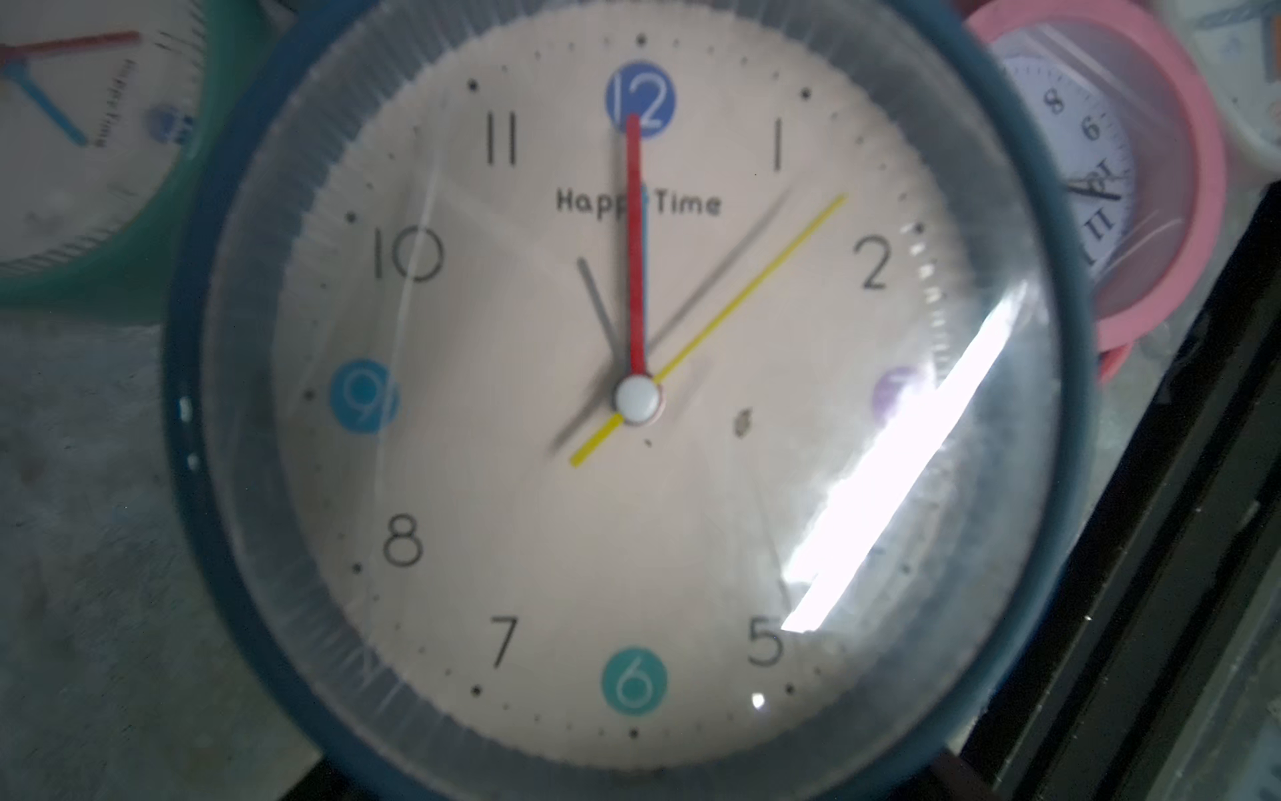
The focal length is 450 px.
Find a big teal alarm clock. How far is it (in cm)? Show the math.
Pixel: (629, 346)
Edge pixels: (165, 400), (1093, 400)
Span in pixels = 1093 - 165 = 928 px
Actual span ~ 13.5 cm
Depth = focal length * actual span / span in pixels = 450 * 13.5 / 928 = 6.5 cm
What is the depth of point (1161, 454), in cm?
18.1
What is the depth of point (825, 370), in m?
0.071
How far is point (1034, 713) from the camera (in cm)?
17.5
